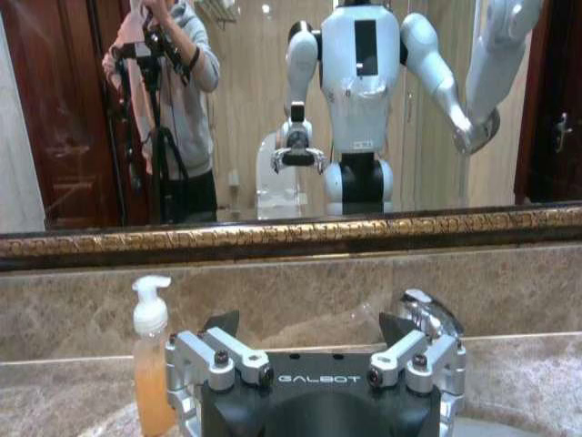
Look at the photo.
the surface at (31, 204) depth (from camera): 83.4 cm
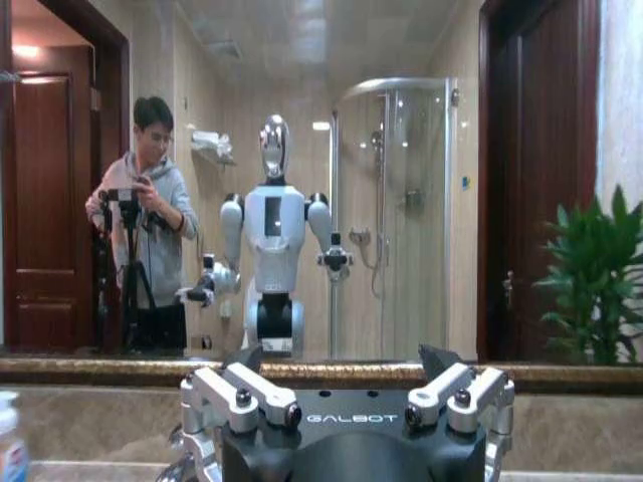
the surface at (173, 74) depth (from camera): 185.0 cm
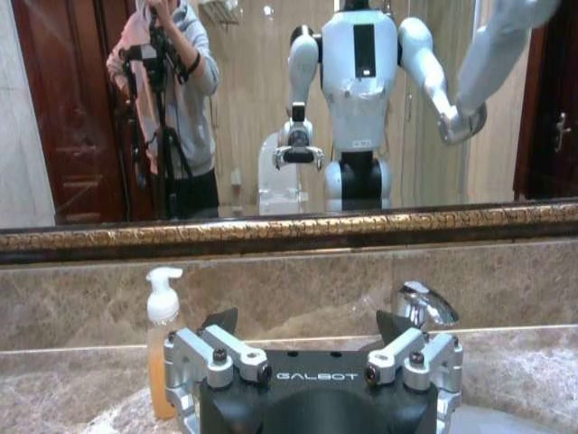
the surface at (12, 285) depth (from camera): 41.9 cm
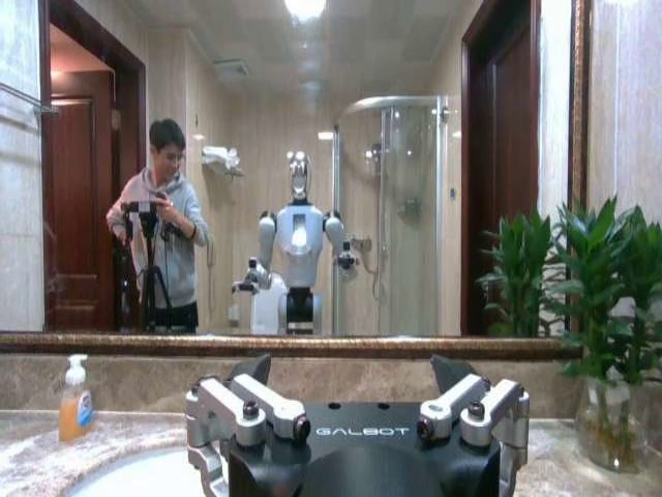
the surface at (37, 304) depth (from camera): 137.9 cm
